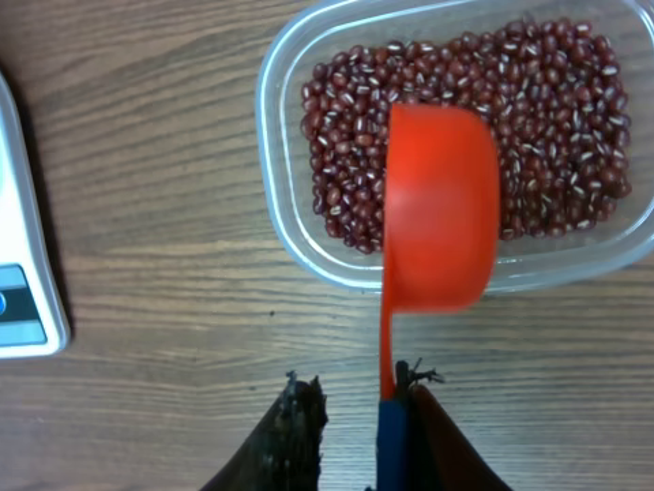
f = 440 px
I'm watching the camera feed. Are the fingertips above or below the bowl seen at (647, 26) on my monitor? below
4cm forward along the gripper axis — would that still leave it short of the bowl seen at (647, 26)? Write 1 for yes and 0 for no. 1
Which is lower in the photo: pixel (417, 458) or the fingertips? pixel (417, 458)
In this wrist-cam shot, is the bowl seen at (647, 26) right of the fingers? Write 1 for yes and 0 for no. 1
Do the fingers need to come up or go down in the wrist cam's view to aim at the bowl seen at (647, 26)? up
